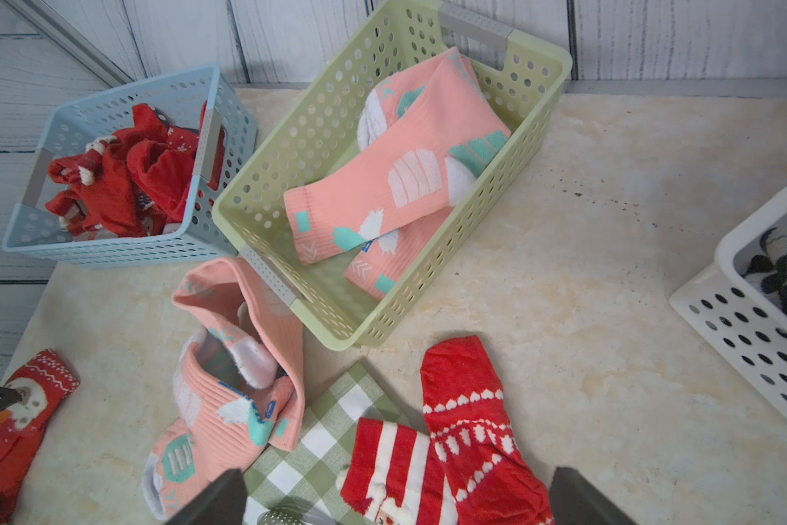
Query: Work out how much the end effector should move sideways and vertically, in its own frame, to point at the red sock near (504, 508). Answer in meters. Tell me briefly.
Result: Move the gripper 0.078 meters right and 0.153 meters down.
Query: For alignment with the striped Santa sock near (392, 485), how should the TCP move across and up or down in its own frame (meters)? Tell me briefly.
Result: You'd move 0.008 meters left and 0.161 meters down.
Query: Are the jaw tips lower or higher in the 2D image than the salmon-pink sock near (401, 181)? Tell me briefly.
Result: The jaw tips are lower in the 2D image.
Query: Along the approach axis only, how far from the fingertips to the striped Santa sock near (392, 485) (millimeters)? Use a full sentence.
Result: The fingertips would draw even with the striped Santa sock near (392, 485) after a forward move of 107 millimeters.
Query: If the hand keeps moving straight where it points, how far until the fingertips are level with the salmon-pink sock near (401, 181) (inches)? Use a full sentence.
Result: The forward offset of the salmon-pink sock near (401, 181) from the gripper's fingertips along the gripper's axis is 9.9 inches.
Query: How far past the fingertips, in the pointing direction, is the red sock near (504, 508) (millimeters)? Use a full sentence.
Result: Counting only the direction the gripper points, the red sock near (504, 508) is ahead of the jaw tips by 84 millimeters.
